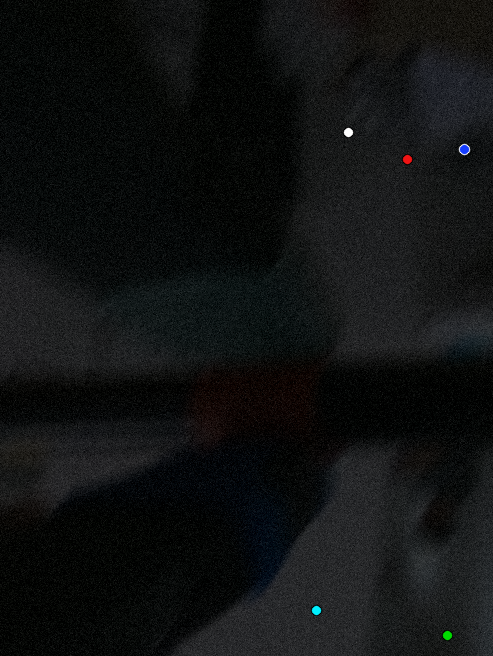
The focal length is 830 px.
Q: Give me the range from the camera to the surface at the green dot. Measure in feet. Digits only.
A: 7.0
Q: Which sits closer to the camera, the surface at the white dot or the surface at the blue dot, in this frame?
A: surface at the blue dot
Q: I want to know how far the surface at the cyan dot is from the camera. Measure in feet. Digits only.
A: 7.1
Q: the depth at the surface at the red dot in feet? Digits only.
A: 7.3
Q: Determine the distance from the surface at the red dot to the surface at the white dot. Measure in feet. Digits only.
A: 0.6
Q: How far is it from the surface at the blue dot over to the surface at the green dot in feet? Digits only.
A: 4.1
